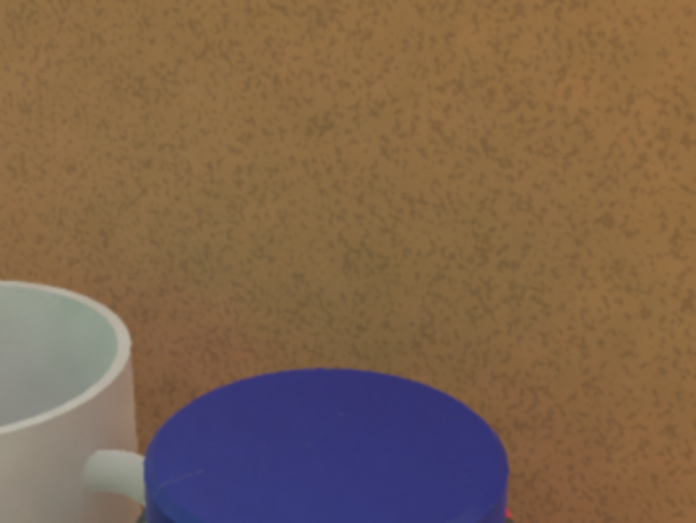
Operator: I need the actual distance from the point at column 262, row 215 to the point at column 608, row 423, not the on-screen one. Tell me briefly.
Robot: approx 10.9cm
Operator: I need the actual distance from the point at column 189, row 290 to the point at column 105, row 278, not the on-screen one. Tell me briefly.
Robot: approx 3.4cm
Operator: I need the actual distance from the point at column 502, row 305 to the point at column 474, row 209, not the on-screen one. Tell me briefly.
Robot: approx 2.5cm
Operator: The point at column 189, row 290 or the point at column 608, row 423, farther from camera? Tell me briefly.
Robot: That would be the point at column 189, row 290.
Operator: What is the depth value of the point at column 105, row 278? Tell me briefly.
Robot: It's 44.1cm away.
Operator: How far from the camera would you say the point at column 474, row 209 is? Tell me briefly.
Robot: The camera is 35.5cm from the point at column 474, row 209.
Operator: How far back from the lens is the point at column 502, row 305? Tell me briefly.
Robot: It's about 35.9cm away.
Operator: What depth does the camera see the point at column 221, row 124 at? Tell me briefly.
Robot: Roughly 39.4cm.
